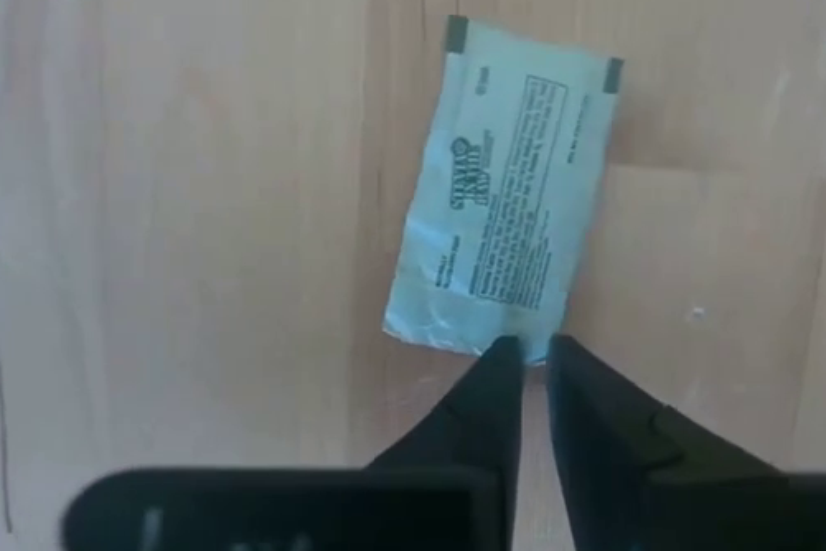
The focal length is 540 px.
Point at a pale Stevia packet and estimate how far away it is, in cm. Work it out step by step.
Pixel: (500, 213)
Edges: (469, 353), (537, 42)
Apparent size = √((537 - 469)² + (353 - 42)²) = 318 px
True size ≈ 5.4 cm
Depth = focal length × true size / apparent size = 540 × 5.4 / 318 = 9.2 cm
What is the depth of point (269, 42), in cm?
8.8
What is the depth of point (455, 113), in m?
0.089
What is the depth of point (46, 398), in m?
0.098
